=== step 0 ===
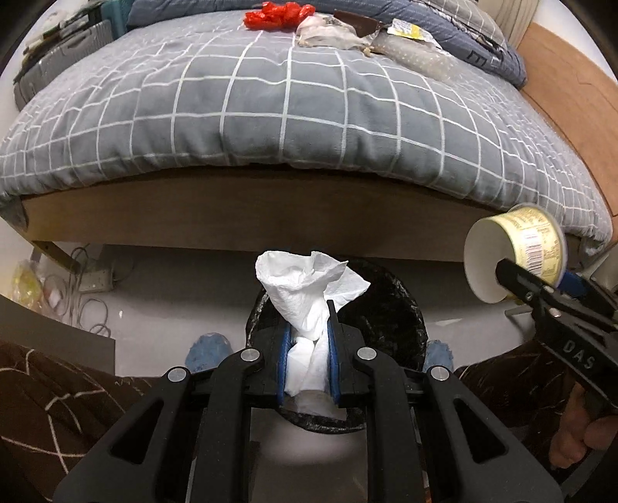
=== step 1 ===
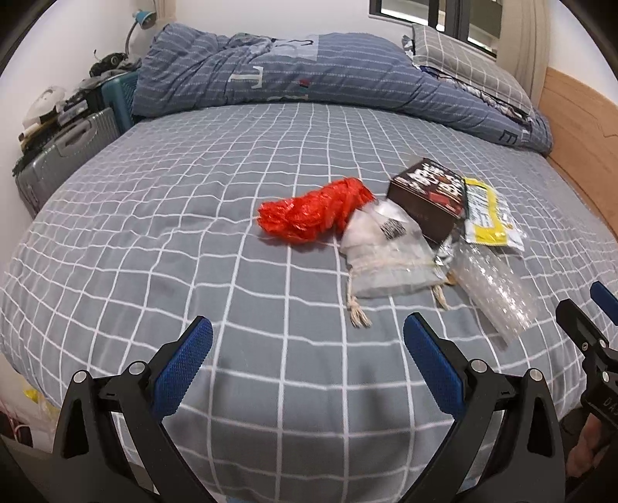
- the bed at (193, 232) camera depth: 253mm
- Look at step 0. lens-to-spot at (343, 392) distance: 62mm
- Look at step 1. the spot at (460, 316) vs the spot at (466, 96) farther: the spot at (466, 96)
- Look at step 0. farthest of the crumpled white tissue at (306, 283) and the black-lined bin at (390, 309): the black-lined bin
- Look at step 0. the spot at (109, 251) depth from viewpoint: 579mm
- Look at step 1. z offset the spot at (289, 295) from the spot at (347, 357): 35mm
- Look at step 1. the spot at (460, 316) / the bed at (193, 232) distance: 301mm
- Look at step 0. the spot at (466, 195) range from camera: 207mm
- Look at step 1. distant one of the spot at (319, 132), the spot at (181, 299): the spot at (319, 132)
